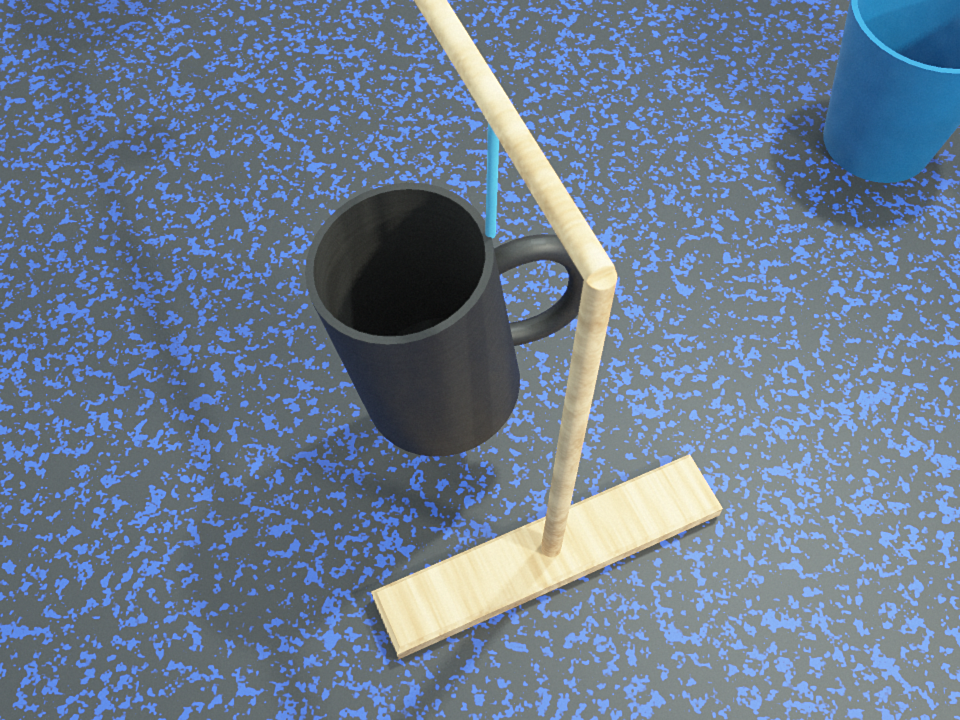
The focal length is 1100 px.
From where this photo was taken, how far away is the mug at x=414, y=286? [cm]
That's 46.8 cm.

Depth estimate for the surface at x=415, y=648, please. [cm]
Estimated at 47.2 cm.

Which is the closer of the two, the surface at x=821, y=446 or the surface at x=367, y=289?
The surface at x=367, y=289, by the look of it.

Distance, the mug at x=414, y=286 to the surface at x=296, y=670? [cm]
17.2 cm or so.

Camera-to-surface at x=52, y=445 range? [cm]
It's about 52.6 cm away.

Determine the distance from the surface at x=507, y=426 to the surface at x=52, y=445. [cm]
Close to 21.7 cm.

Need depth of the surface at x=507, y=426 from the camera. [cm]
I'd estimate 53.4 cm.

